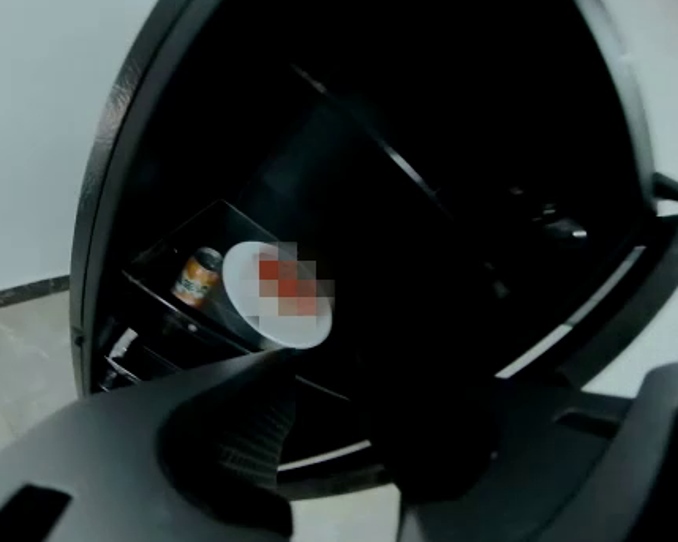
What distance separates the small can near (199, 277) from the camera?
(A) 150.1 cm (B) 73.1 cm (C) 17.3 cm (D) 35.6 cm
D
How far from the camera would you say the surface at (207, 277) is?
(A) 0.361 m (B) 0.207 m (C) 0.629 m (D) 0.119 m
A
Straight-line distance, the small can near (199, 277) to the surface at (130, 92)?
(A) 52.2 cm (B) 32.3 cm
B
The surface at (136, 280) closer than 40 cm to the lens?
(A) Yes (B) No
A
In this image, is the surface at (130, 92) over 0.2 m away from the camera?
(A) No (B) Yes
A
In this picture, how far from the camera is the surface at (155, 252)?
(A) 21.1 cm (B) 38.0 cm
A
